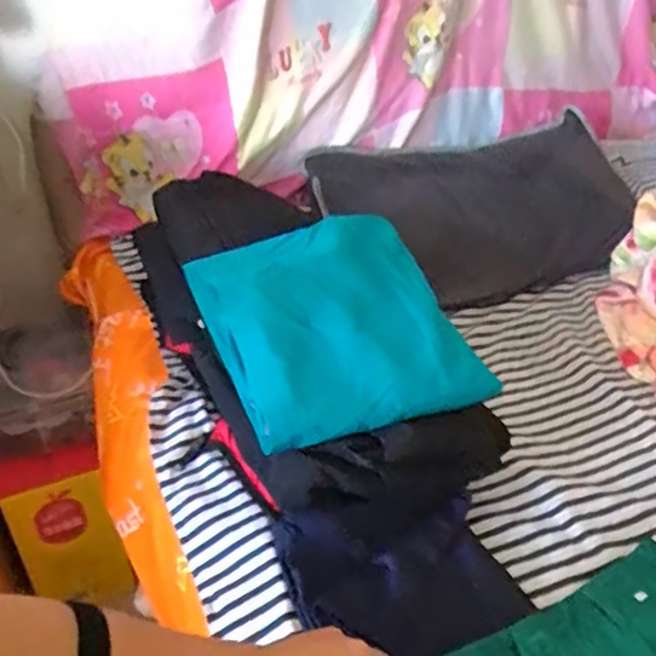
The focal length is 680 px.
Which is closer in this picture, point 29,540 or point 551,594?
point 551,594

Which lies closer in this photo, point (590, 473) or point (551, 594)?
point (551, 594)

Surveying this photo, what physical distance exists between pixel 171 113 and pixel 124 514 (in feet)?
2.04

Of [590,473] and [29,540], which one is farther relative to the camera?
[29,540]

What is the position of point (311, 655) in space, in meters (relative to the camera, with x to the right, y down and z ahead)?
(-0.012, 0.231, 0.476)

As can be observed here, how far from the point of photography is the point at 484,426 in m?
0.69

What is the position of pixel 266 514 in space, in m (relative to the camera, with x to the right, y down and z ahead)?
(-0.063, 0.192, 0.696)

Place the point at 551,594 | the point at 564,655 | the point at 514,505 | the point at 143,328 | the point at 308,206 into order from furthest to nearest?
1. the point at 308,206
2. the point at 143,328
3. the point at 514,505
4. the point at 551,594
5. the point at 564,655

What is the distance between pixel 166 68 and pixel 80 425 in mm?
578

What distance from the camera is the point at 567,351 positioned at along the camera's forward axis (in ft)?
3.25

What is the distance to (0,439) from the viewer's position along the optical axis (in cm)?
93.8

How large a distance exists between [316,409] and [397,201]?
0.58 m

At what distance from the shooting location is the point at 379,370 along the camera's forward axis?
26.43 inches

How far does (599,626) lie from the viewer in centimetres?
60.4

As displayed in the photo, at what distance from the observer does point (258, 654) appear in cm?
45.7

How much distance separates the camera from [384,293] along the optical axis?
742 millimetres

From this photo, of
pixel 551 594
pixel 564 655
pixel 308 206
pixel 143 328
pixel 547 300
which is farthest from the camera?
pixel 308 206

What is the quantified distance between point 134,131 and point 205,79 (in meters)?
0.14

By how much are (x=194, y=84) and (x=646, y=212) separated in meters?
0.73

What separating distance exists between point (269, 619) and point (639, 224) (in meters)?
0.81

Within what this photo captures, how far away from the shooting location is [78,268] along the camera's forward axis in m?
1.07

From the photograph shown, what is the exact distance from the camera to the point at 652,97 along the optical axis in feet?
4.84

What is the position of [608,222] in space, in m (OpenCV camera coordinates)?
(0.461, -0.174, 1.113)
